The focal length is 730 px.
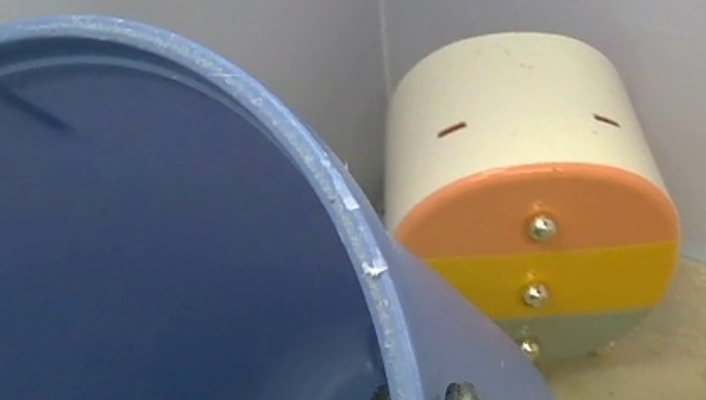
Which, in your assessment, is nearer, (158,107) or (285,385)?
(158,107)

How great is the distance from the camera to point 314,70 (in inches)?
26.50

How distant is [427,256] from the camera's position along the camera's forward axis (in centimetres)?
53.5

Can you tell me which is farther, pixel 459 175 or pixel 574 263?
pixel 574 263

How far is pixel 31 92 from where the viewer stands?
0.749 ft

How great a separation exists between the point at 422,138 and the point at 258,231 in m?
0.33

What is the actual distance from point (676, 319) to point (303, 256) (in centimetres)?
55.2

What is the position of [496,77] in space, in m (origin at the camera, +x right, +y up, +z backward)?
(0.111, 0.093, -0.559)

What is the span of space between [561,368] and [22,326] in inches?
19.75

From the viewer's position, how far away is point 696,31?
0.59 meters

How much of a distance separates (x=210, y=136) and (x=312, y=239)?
0.140 feet

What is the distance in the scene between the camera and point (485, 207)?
0.50 m

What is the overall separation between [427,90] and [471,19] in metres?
0.15

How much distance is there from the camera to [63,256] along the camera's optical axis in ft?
0.86

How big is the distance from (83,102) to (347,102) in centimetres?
52.1

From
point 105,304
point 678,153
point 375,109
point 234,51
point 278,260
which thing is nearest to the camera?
point 278,260

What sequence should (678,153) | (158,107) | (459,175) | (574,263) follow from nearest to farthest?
(158,107) → (459,175) → (574,263) → (678,153)

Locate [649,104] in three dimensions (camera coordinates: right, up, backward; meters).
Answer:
(0.276, 0.090, -0.656)

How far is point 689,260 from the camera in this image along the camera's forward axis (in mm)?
720

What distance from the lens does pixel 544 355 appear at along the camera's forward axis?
0.62 m

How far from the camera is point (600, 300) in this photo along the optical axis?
560mm

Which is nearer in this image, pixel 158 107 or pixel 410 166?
pixel 158 107

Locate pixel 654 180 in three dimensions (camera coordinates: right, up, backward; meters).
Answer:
(0.215, 0.015, -0.498)
